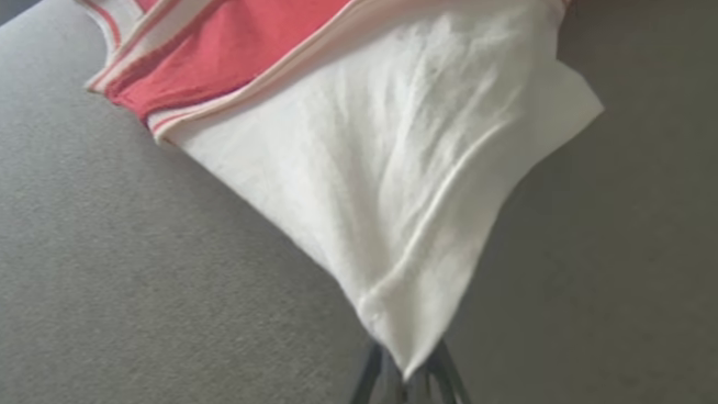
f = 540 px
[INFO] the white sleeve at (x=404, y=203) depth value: 12.4 centimetres.
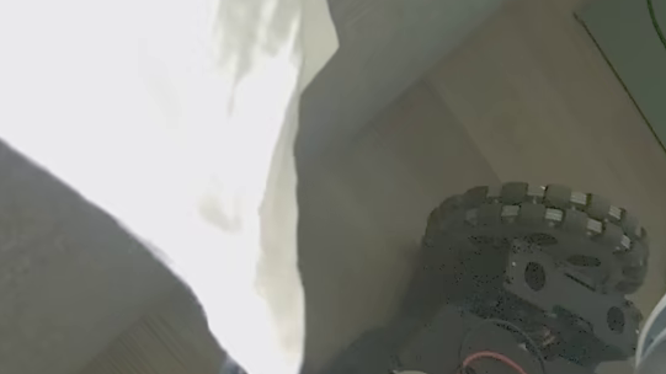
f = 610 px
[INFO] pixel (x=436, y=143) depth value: 79.6 centimetres.
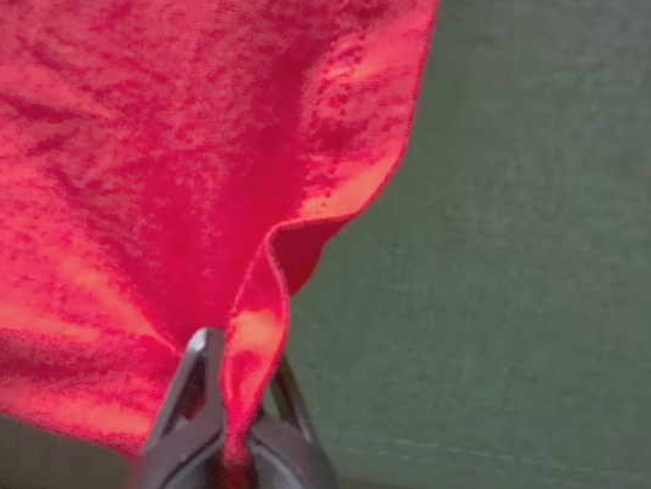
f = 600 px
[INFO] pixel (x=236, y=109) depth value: 13.9 centimetres.
